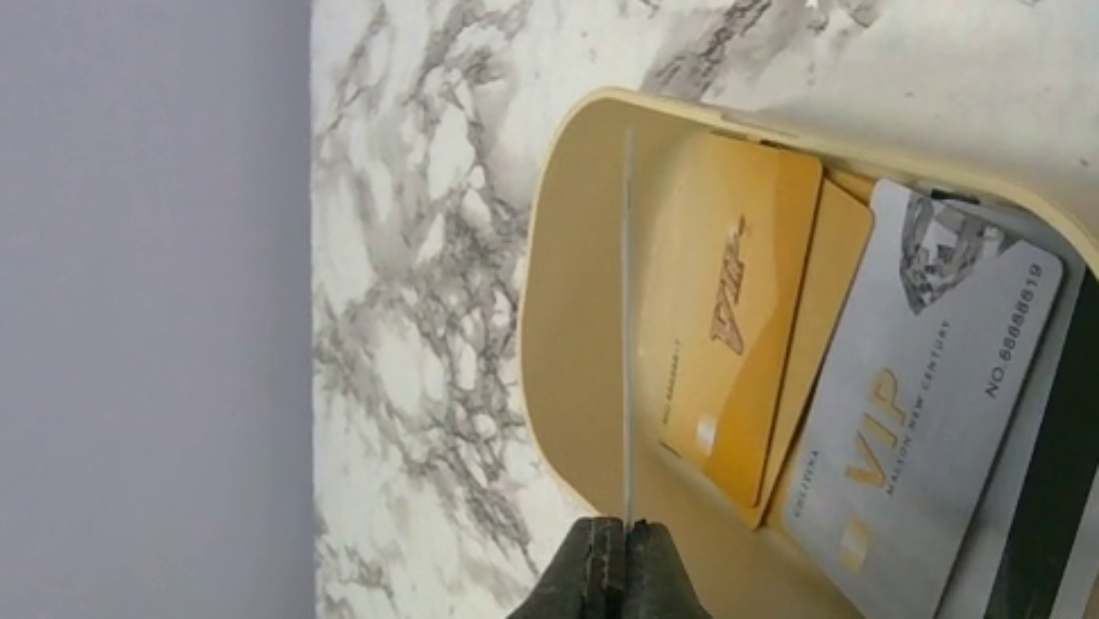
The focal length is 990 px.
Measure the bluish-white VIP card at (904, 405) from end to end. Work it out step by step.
Actual size: about 8.4 cm
Edge pixels: (838, 586), (975, 214)
Size in the image = sqrt((975 - 838)^2 + (586 - 214)^2) = 396 px
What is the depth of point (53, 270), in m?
0.647
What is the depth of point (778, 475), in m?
0.236
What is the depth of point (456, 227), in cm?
43.9
